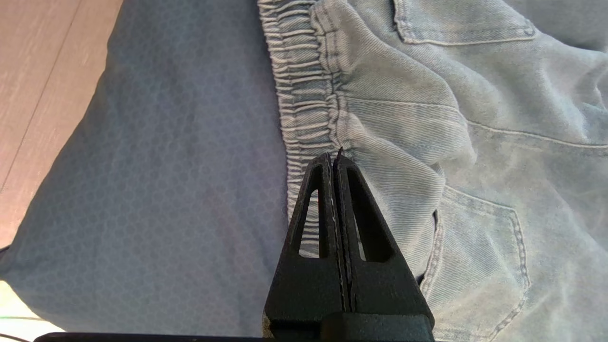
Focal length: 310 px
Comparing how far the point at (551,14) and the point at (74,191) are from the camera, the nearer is the point at (74,191).
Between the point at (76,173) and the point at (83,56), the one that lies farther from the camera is the point at (83,56).
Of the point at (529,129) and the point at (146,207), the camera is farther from the point at (529,129).
